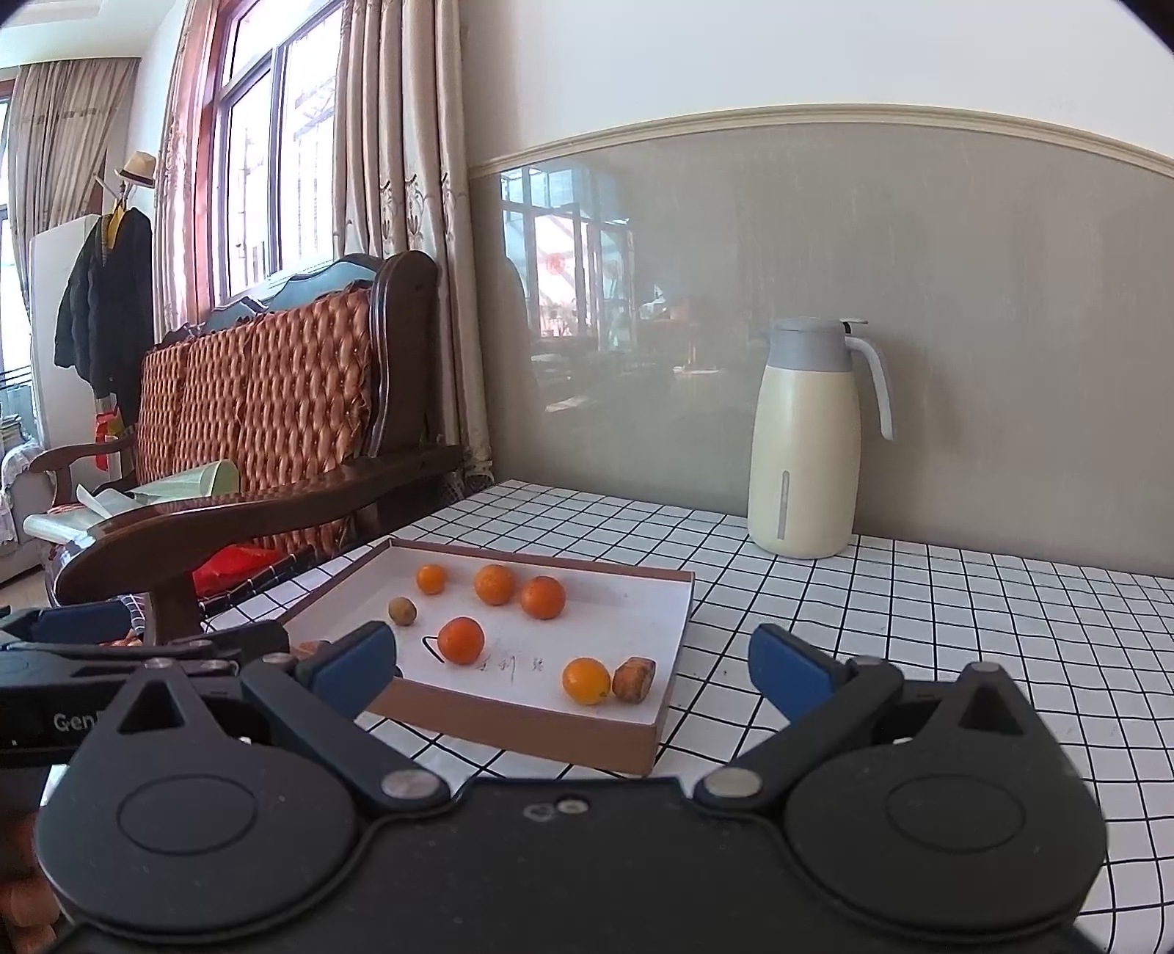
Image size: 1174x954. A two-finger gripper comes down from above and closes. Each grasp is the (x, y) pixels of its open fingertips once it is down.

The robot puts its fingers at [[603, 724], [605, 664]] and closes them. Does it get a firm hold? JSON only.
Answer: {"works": true}

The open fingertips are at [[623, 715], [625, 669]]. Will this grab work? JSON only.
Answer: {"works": true}

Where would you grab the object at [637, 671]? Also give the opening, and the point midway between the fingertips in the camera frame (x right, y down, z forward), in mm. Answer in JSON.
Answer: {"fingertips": [[556, 685], [650, 707]], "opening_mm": 74, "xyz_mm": [20, 145, 387]}

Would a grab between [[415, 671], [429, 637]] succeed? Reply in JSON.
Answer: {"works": false, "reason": "misses"}

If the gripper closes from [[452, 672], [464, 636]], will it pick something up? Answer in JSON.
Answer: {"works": true}

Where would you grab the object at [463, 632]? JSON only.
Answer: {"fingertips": [[414, 658], [511, 654]]}

